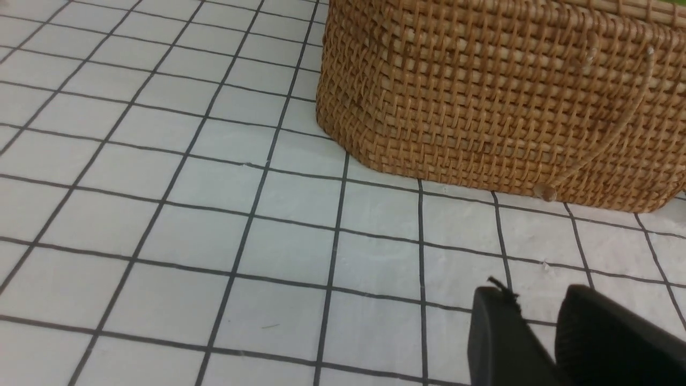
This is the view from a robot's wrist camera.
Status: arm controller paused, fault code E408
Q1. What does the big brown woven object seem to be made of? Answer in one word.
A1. Wicker

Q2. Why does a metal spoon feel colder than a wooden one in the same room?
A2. Metal conducts heat away from your hand faster than wood does.

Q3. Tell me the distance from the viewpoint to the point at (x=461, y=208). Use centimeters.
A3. Around 29.9cm

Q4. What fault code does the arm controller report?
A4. E408

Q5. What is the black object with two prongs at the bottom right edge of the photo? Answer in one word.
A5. Gripper

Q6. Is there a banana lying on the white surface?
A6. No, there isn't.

